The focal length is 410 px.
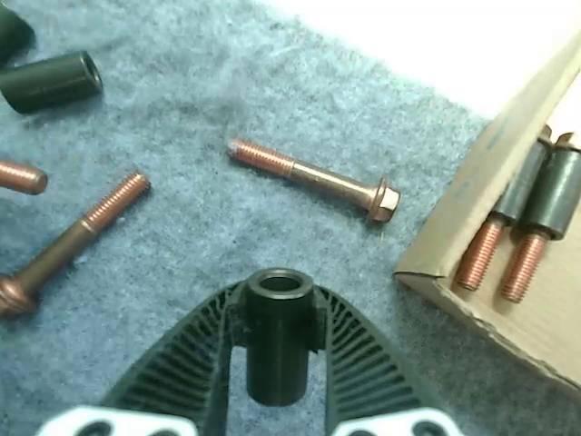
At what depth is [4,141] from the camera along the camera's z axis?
0.174 metres

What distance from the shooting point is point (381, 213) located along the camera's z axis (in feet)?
0.546

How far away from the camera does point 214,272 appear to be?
17.1cm

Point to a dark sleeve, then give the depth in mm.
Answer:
[277,336], 115 mm

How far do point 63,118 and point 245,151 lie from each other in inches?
3.15

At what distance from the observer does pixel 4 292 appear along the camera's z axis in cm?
15.4

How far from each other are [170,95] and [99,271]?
80 mm

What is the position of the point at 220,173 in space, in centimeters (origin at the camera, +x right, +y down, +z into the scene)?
(-3.5, -1.9, 17.7)

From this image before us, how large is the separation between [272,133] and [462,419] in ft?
0.474

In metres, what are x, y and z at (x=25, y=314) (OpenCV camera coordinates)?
(-0.111, 0.039, 0.166)

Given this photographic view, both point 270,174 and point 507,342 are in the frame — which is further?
point 270,174

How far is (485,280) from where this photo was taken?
176 mm

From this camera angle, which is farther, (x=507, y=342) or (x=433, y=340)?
(x=433, y=340)

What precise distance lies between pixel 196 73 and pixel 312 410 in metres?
0.152

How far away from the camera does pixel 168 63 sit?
182 millimetres

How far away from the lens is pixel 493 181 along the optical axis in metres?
0.130

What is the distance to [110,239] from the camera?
171mm

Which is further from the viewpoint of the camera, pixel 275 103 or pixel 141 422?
pixel 275 103
